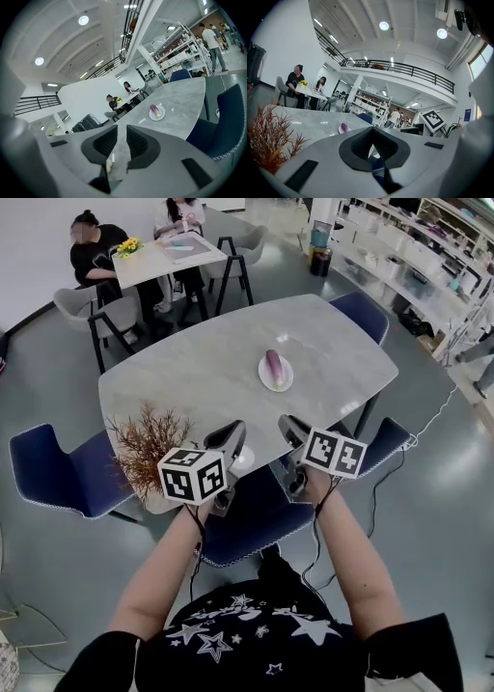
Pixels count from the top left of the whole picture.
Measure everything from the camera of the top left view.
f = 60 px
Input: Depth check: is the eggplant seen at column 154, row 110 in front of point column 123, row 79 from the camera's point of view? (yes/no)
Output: Yes.
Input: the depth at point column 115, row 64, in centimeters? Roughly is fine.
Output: 535 centimeters.
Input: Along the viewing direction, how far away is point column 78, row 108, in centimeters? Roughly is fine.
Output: 323 centimeters.
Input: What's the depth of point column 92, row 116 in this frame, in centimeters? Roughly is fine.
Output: 333 centimeters.
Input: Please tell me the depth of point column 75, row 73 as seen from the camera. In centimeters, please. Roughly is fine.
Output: 587 centimeters.
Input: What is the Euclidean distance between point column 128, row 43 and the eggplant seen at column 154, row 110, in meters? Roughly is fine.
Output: 4.75 meters.
